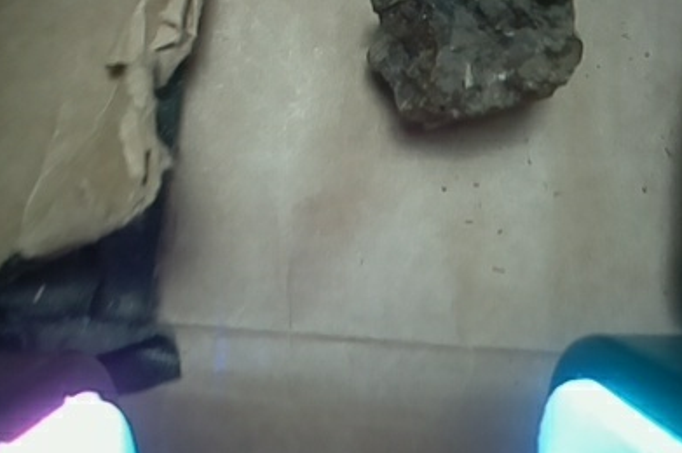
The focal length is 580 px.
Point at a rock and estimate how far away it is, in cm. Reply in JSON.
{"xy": [478, 40], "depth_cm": 9.4}
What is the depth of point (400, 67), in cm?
10.3
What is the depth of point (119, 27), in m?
0.104
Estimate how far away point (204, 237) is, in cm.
10.8
